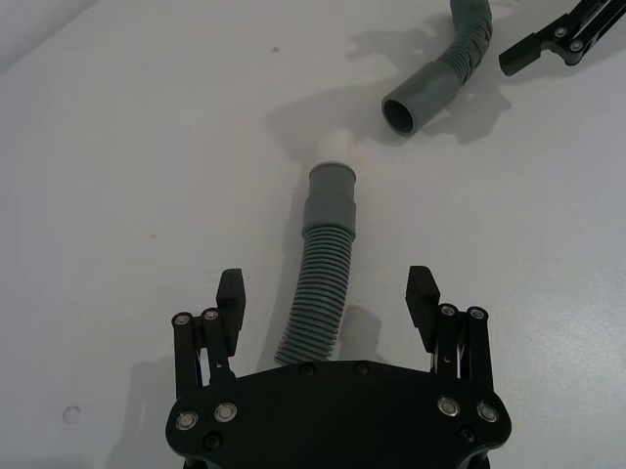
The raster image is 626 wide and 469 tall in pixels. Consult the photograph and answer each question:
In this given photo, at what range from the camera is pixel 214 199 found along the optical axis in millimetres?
202

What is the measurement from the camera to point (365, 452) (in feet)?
0.286

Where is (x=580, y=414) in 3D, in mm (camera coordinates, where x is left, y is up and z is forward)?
(-119, -79, 169)

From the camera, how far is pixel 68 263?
17.6 cm

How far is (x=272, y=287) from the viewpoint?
0.601ft

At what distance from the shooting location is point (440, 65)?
8.95 inches

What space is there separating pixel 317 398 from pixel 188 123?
18.3 centimetres

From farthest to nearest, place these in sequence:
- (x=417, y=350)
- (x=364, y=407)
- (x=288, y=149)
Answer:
(x=288, y=149) → (x=417, y=350) → (x=364, y=407)

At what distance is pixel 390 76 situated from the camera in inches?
10.38

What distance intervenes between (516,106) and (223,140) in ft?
0.659

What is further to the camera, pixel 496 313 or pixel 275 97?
pixel 275 97

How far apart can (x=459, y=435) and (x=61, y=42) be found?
0.307 metres

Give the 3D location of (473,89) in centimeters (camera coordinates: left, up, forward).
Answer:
(-11.3, 10.3, 26.8)

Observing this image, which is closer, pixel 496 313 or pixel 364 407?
pixel 364 407

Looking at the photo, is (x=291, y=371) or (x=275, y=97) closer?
(x=291, y=371)

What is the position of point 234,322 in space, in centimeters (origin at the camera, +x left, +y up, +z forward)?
(2.9, -3.2, 14.4)

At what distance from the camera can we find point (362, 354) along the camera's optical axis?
0.557ft

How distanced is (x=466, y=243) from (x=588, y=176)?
10.7 centimetres

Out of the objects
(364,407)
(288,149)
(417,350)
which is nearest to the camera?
(364,407)

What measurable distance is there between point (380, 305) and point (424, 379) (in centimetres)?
7.8

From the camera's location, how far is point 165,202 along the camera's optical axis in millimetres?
198

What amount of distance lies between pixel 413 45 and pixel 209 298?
23.4 cm

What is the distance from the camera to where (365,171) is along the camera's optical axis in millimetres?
221
